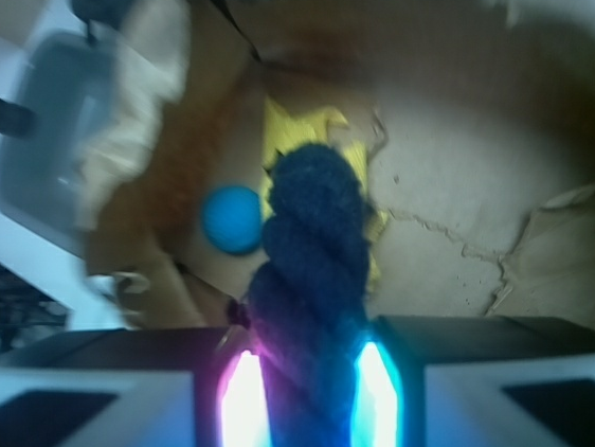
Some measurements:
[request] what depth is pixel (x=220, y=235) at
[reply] About 19.0 centimeters.
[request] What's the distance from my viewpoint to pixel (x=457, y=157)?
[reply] I'd estimate 20.8 centimeters.
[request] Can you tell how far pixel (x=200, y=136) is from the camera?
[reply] Approximately 20.7 centimeters.
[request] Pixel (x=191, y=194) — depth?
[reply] Approximately 21.6 centimeters.
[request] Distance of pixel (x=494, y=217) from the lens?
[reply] 20.4 centimeters from the camera.
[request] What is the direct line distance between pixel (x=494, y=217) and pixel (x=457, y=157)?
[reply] The distance is about 4.2 centimeters.
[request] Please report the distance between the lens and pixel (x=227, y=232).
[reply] I'd estimate 18.9 centimeters.
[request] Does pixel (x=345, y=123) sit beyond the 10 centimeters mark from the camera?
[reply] Yes.
